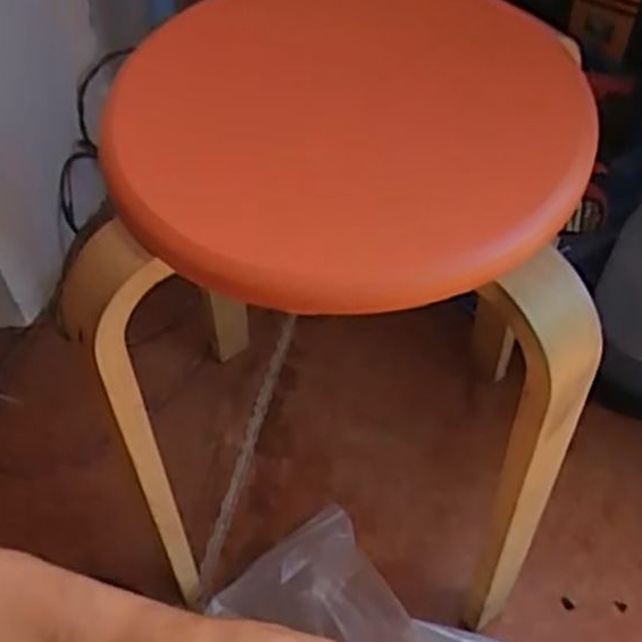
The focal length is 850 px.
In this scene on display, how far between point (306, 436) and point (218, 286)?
464 mm

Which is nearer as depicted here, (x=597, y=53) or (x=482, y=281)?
(x=482, y=281)

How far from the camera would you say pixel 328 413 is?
90.4 centimetres

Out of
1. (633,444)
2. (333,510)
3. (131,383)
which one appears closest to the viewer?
(131,383)

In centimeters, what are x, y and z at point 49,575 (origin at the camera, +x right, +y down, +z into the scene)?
(-9.4, 8.8, 28.5)

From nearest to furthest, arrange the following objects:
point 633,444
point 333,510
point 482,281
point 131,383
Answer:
1. point 482,281
2. point 131,383
3. point 333,510
4. point 633,444

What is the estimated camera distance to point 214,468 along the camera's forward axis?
0.857 m

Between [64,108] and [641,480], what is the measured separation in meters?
0.724

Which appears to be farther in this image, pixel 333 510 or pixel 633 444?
pixel 633 444

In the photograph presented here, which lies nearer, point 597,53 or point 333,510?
point 333,510

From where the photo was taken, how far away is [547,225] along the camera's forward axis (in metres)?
0.457

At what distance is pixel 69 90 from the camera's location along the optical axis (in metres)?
0.951

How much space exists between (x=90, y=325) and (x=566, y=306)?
0.262m

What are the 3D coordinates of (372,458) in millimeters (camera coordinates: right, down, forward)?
(52, 142, 869)

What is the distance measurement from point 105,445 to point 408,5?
1.711ft

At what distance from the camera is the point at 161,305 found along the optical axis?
96.6 centimetres

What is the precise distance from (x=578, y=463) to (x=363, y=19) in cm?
50.0

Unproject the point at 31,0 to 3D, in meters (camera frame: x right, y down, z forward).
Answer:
(-0.290, -0.317, 0.884)

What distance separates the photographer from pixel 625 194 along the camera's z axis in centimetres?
88.2

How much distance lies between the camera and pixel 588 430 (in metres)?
0.879

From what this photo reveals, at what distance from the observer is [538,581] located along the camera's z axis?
79.4cm

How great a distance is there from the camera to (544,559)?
81.1 centimetres

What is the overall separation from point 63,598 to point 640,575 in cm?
65.3
